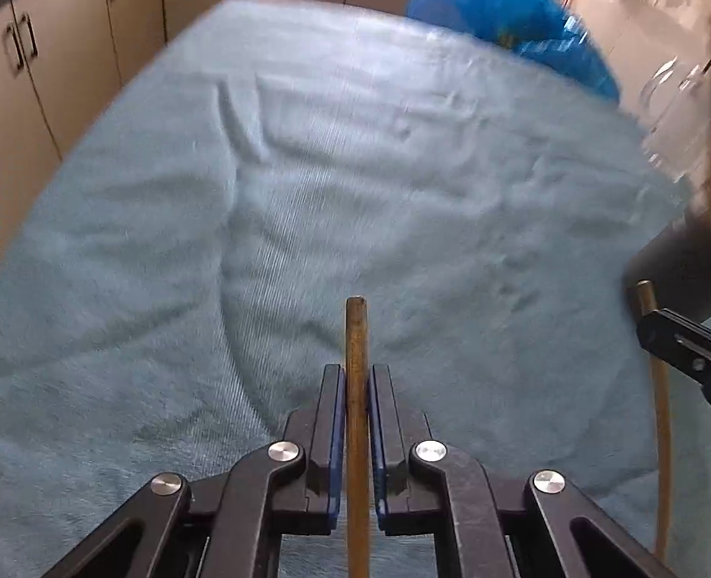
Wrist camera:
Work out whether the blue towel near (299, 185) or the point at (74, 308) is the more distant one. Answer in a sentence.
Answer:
For the blue towel near (299, 185) versus the point at (74, 308), the deeper object is the blue towel near (299, 185).
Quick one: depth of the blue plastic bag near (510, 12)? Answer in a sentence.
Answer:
The photo places the blue plastic bag near (510, 12) at a depth of 56 centimetres.
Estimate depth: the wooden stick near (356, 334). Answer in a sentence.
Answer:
The estimated depth of the wooden stick near (356, 334) from the camera is 13 centimetres.
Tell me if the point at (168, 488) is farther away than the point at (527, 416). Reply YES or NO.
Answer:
NO
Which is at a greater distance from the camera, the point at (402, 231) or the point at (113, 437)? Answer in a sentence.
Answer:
Of the point at (402, 231) and the point at (113, 437), the one farther from the camera is the point at (402, 231).
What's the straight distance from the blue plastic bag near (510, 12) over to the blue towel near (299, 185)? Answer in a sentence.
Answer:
The distance from the blue plastic bag near (510, 12) to the blue towel near (299, 185) is 68 centimetres.
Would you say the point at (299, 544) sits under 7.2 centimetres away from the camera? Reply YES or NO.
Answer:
NO
